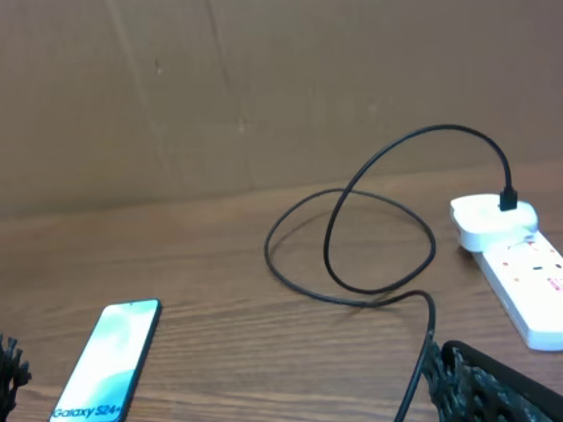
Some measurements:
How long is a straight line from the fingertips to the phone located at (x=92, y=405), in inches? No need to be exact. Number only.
14

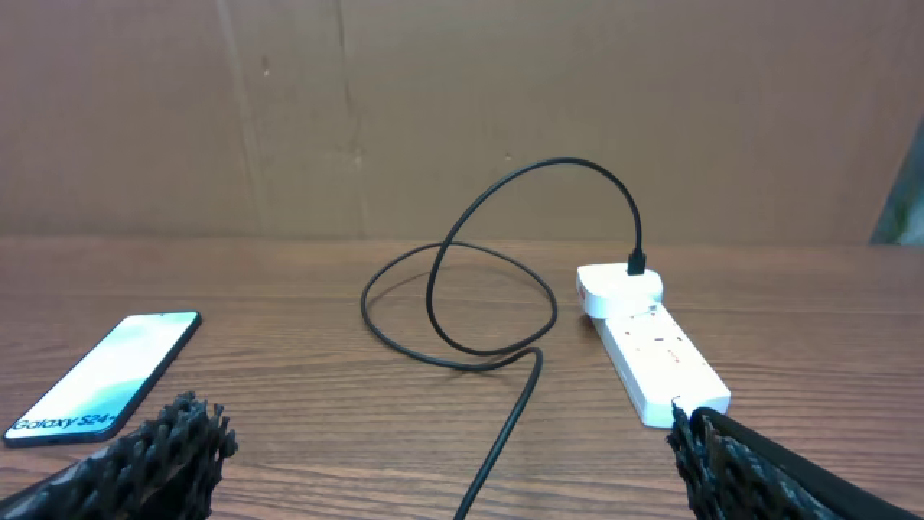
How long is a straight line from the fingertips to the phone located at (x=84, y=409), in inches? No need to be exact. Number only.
15

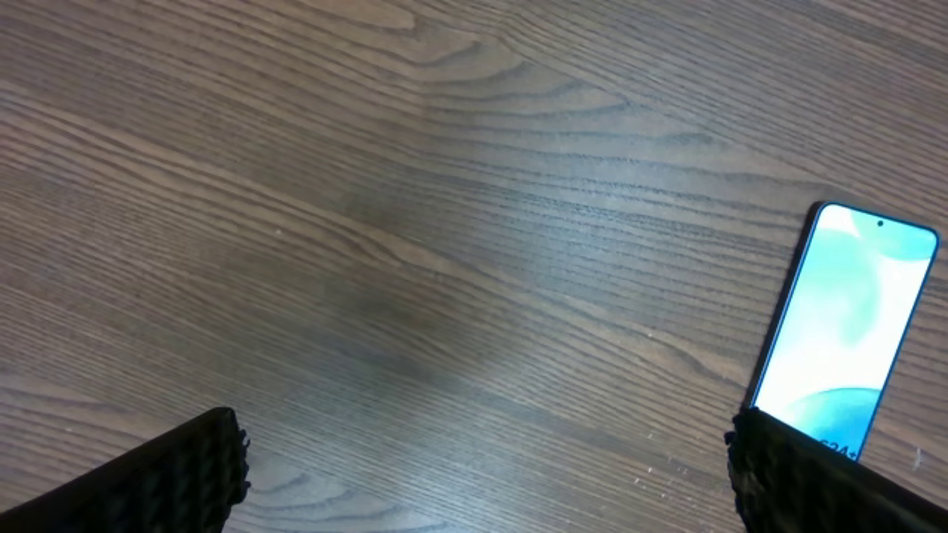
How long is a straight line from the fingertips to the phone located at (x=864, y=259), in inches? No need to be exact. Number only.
12

